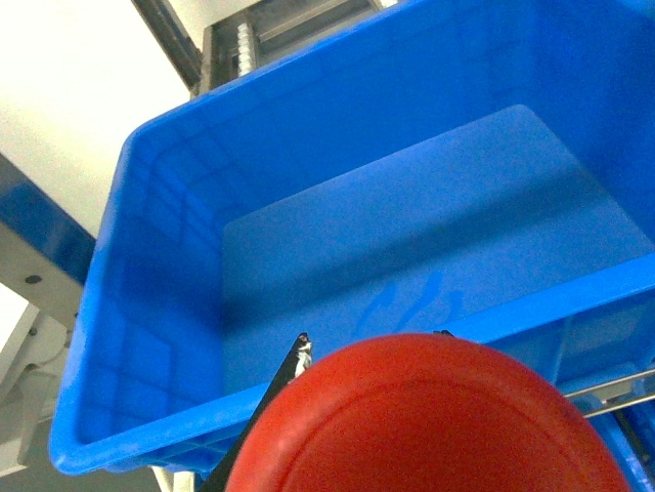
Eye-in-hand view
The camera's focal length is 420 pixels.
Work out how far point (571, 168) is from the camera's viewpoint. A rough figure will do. 40 centimetres
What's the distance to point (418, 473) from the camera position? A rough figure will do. 6 centimetres
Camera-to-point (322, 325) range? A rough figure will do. 40 centimetres
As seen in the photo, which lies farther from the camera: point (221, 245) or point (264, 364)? Point (221, 245)
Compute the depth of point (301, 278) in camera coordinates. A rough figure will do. 43 centimetres
